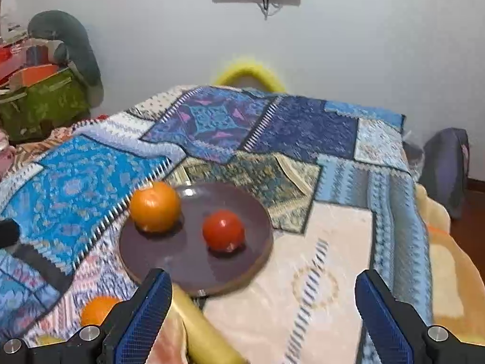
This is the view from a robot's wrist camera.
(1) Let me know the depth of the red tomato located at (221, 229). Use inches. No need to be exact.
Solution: 13 inches
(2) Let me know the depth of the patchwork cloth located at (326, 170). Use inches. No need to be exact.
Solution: 20 inches
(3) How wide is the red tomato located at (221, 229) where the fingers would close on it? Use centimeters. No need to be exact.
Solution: 5 centimeters
